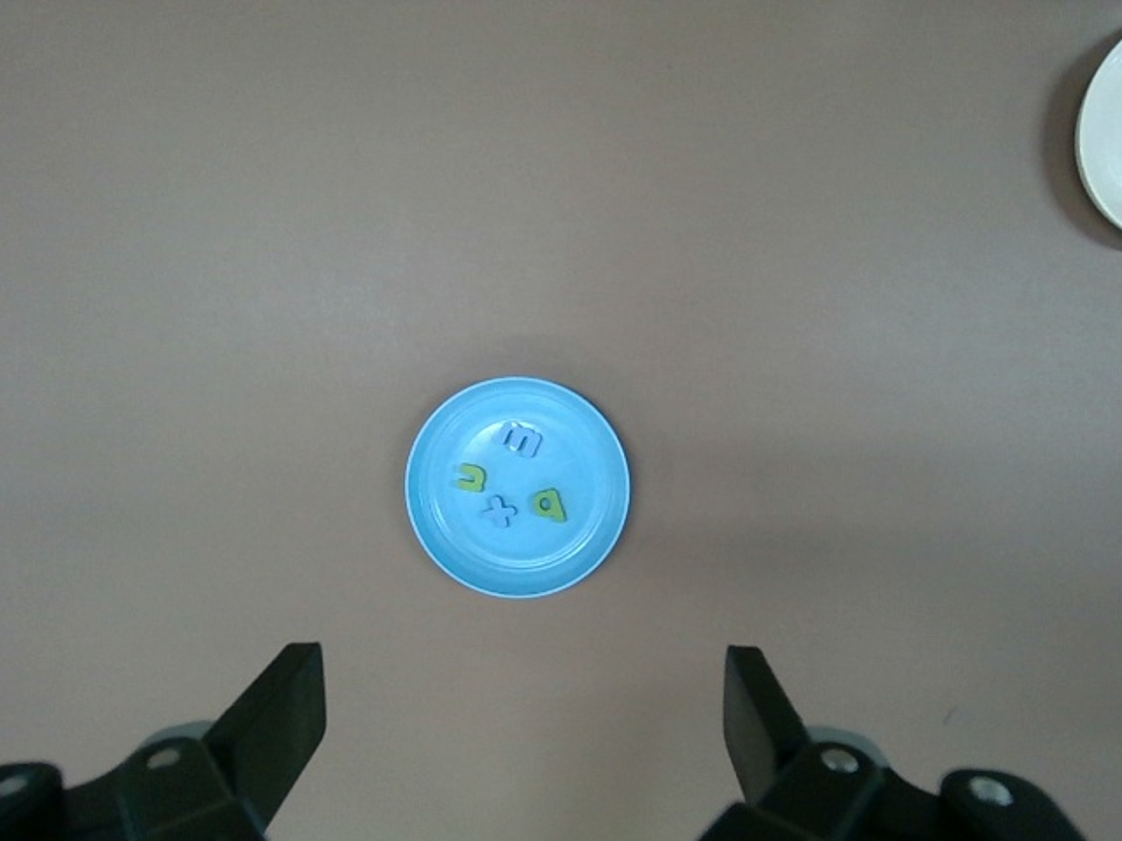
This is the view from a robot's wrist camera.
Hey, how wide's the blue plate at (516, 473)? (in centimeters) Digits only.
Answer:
19.9
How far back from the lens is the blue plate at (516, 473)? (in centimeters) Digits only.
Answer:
62.1
